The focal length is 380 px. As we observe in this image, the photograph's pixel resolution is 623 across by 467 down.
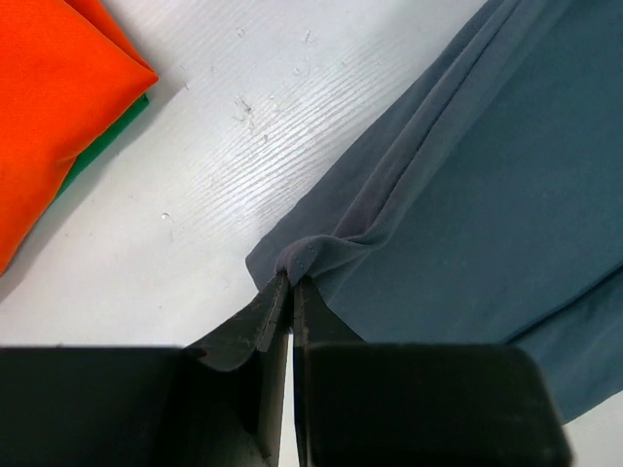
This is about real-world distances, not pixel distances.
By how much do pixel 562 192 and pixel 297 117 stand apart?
0.601ft

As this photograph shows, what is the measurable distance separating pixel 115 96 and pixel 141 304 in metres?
0.155

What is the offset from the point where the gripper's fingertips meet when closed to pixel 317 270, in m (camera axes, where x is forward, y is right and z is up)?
(-0.007, 0.009, 0.005)

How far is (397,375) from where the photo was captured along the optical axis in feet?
0.107

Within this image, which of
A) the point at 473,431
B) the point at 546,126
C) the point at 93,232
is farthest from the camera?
the point at 93,232

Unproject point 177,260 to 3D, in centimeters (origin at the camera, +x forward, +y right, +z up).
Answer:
(28.4, -9.7, -1.5)

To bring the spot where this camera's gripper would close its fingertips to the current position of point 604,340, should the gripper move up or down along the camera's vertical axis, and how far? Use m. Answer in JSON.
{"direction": "down", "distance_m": 0.053}

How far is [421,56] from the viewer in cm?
23.7

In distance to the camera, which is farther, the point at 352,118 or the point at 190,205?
the point at 190,205

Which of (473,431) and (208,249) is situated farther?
(208,249)

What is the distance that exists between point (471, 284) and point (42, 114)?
0.290m

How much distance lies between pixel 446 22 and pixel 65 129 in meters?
0.233

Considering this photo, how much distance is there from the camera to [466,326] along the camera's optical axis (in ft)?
0.912

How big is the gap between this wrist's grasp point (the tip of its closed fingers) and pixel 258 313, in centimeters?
4.8

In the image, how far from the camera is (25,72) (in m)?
0.203

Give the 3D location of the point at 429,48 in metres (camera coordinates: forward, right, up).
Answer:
(0.235, 0.076, 0.120)

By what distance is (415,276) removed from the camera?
0.272m

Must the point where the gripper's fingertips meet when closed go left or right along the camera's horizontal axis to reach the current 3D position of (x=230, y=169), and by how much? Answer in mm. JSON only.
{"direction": "left", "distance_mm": 48}

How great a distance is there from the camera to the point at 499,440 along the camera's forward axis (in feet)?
0.096

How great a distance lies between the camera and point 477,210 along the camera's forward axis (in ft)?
0.841

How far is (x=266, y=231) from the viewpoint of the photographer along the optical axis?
0.896ft

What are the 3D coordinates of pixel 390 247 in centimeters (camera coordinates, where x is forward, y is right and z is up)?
(26.7, 5.8, -0.6)

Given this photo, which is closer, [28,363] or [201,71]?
[28,363]

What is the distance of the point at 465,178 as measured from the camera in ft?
0.817

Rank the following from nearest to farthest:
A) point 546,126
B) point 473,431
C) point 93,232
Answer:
1. point 473,431
2. point 546,126
3. point 93,232

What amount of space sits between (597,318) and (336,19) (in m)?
0.268

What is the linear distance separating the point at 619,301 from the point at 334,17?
0.268 meters
